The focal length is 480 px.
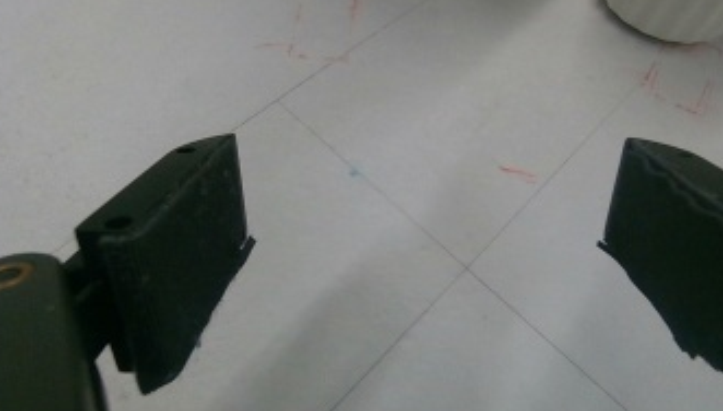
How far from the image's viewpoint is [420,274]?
147 millimetres

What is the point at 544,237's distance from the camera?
15.3 cm

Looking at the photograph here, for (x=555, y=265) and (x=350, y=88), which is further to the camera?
(x=350, y=88)

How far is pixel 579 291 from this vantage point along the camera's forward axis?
14.4 cm

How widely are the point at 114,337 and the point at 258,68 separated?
13.2 cm

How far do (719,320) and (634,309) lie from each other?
83mm

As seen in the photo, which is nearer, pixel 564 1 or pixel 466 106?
pixel 466 106

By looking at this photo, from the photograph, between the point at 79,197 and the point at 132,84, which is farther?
the point at 132,84

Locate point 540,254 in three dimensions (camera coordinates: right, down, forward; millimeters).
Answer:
(58, 16, 150)

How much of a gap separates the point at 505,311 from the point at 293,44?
0.425ft

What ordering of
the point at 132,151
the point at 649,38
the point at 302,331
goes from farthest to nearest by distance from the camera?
the point at 649,38 > the point at 132,151 > the point at 302,331

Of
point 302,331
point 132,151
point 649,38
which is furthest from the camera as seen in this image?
point 649,38

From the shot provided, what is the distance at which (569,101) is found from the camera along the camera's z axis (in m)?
0.181

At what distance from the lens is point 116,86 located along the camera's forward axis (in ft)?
0.590

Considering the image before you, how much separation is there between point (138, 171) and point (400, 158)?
8.8 centimetres

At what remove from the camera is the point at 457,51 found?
0.192 m

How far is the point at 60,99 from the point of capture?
0.177 meters

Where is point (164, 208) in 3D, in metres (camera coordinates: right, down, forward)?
(-0.030, 0.001, 0.076)

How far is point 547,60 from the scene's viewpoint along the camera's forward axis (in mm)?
191

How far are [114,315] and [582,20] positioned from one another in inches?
8.29

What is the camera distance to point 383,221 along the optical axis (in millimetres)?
155

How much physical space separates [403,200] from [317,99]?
0.171 ft

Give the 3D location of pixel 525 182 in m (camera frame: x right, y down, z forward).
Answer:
(0.058, -0.008, 0.163)
